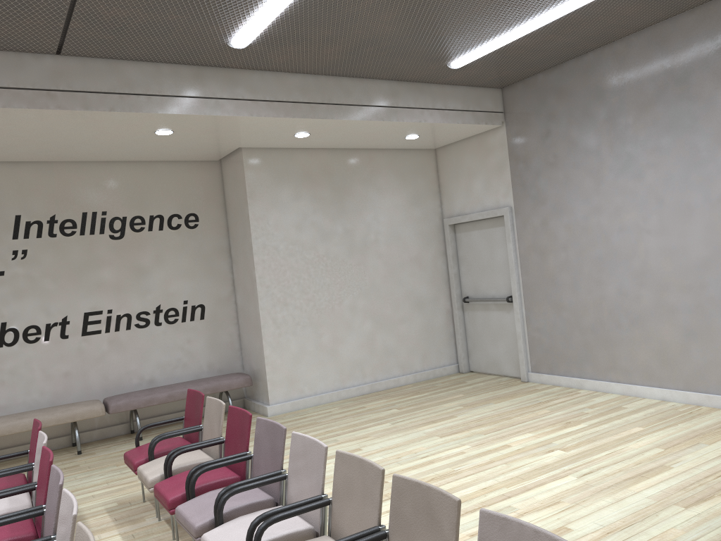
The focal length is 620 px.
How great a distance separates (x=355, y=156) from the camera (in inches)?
355

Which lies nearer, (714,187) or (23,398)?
(714,187)

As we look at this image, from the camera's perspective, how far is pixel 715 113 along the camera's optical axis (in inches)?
240

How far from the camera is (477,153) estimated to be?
898cm

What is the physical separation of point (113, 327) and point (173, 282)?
96cm

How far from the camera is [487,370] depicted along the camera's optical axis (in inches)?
367

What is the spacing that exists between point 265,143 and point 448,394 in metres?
4.05

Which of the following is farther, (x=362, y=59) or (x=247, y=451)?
(x=362, y=59)

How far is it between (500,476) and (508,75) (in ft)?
16.5

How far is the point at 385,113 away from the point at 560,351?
3746 mm

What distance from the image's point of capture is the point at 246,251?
8349mm

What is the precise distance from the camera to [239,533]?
327cm

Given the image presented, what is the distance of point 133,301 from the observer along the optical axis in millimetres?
8156

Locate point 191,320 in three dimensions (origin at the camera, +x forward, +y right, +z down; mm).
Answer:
(8536, -2305, 671)

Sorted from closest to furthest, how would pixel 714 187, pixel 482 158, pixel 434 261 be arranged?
pixel 714 187
pixel 482 158
pixel 434 261

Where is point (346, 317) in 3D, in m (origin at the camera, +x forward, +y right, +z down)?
(8.82, -0.19, 0.65)

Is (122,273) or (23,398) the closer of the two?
(23,398)

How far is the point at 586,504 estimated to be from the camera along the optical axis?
14.3ft

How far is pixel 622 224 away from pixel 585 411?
7.04 ft

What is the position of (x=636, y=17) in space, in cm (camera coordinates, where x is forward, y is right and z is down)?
(628, 278, -254)

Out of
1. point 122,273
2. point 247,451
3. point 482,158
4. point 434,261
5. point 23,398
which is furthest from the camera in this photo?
point 434,261

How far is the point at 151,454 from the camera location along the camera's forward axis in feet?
16.0

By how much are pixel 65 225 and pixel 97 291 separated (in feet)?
2.96
